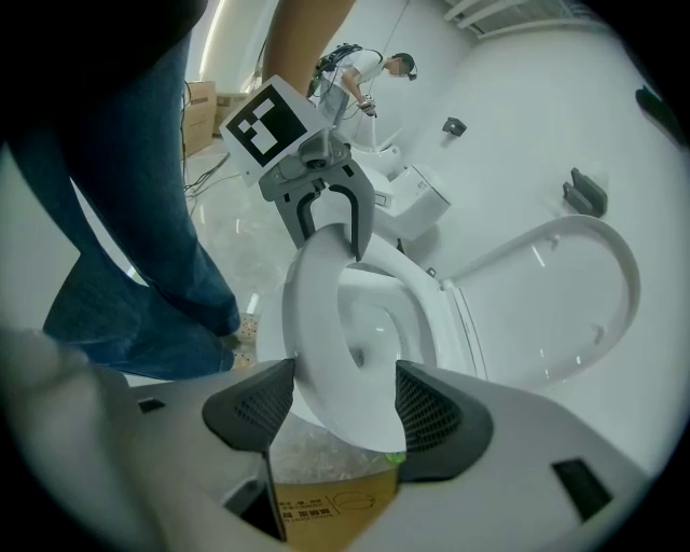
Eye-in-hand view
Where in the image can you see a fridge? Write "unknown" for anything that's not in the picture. unknown
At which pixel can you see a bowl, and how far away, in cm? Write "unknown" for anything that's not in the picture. (x=381, y=322), 48 cm
